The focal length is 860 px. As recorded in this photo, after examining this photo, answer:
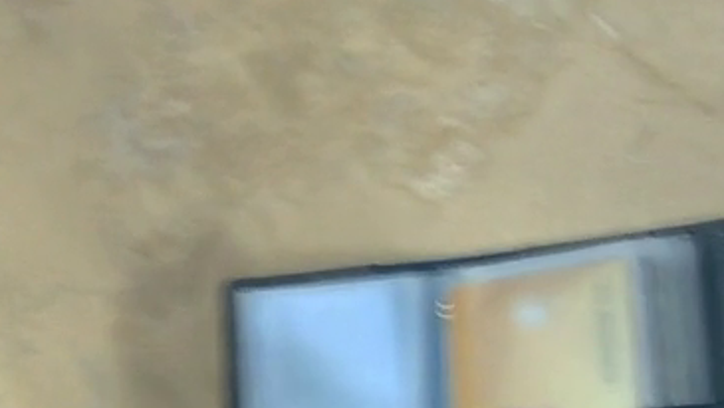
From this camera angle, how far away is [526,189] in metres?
0.260

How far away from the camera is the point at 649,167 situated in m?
0.241

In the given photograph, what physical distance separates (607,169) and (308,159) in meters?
0.106

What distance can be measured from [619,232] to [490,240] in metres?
0.037

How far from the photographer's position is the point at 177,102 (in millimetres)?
361

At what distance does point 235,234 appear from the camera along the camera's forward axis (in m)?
0.326

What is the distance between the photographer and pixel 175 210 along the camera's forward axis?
34.9 centimetres

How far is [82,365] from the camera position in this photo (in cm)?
36.6

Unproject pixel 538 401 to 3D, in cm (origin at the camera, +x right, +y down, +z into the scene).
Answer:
(4.4, 5.1, 22.8)

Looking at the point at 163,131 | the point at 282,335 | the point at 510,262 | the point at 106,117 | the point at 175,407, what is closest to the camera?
the point at 510,262

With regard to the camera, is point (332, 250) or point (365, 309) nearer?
point (365, 309)

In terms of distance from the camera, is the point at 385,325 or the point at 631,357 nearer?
the point at 631,357

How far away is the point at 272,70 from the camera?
0.330 metres

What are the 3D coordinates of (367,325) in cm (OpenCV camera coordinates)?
(0.1, 3.7, 26.5)

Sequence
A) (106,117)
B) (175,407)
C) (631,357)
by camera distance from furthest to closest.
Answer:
(106,117) > (175,407) > (631,357)

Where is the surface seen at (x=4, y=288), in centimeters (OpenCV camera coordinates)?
(-18.2, 4.3, 41.6)

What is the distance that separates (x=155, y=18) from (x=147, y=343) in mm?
145

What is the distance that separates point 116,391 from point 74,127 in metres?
0.134

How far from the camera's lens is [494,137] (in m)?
0.269

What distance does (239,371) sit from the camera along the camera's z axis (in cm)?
28.2

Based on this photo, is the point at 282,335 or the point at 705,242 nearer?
the point at 705,242

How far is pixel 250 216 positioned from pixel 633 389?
0.507 feet

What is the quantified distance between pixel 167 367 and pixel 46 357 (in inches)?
3.45
